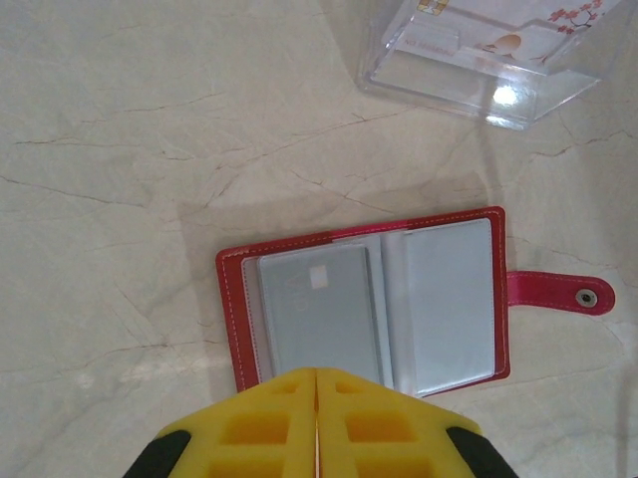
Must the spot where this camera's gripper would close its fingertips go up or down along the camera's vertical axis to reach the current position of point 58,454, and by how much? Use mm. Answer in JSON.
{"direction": "down", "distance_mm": 66}

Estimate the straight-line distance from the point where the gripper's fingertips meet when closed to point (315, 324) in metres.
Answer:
0.103

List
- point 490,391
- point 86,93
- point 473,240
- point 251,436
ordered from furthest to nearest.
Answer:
point 490,391 → point 473,240 → point 86,93 → point 251,436

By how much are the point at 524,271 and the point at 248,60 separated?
7.60 inches

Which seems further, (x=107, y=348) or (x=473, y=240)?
(x=473, y=240)

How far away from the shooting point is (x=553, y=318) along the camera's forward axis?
0.245 metres

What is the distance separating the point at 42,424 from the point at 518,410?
10.53 inches

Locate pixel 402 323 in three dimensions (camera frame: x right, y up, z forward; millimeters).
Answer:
(48, -44, 209)

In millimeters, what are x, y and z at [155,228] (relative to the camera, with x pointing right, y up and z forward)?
(-73, 5, 180)

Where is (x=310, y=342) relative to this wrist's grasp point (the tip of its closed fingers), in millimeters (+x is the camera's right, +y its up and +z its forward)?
(-2, -16, 104)

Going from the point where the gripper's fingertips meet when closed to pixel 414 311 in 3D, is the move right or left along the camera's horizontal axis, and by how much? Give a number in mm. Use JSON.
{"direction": "right", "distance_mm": 53}

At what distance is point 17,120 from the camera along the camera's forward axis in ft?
0.529

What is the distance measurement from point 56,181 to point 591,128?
28.9 cm

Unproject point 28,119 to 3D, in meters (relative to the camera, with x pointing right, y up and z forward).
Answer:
(-0.119, 0.050, 0.162)

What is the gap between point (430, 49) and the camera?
191mm

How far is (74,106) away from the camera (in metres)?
0.166

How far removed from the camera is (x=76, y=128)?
0.167 meters

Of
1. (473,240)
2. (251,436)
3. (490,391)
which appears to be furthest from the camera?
(490,391)

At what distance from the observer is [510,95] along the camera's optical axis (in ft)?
0.709

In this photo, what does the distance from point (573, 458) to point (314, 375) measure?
0.283m

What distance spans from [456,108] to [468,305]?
0.355 ft

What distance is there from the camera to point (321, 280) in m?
0.194

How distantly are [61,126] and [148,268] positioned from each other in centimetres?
7.1

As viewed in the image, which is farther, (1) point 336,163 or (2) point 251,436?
(1) point 336,163

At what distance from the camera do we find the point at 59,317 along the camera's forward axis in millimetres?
175

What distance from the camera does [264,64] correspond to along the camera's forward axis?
18.2 centimetres

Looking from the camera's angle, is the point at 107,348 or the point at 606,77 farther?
the point at 606,77
